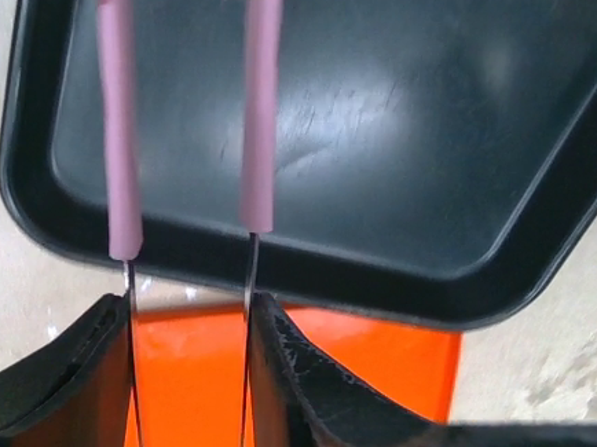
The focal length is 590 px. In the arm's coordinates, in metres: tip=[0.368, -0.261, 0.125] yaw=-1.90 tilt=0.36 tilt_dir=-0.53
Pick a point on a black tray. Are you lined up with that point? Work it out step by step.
Black tray: pixel (515, 0)
Spot straight below the gripper: (181, 145)
Gap right in the picture ≈ 0.128 m
Gap up in the picture ≈ 0.059 m
Picture right, in the arm's axes = (cos(yaw), sin(yaw)) = (cos(-1.90), sin(-1.90)) = (-0.323, -0.946)
Picture up, in the arm's axes = (-sin(yaw), cos(yaw)) = (0.946, -0.323)
Move = gap right × picture right + gap up × picture up = 0.128 × (-0.323, -0.946) + 0.059 × (0.946, -0.323) = (0.014, -0.140) m
Goal = tip + move = (0.368, -0.261) + (0.014, -0.140) = (0.382, -0.401) m
Length of the move = √(0.014² + (-0.140)²) = 0.141 m
Lined up (within 0.02 m)? 0.141 ≥ 0.02, so no
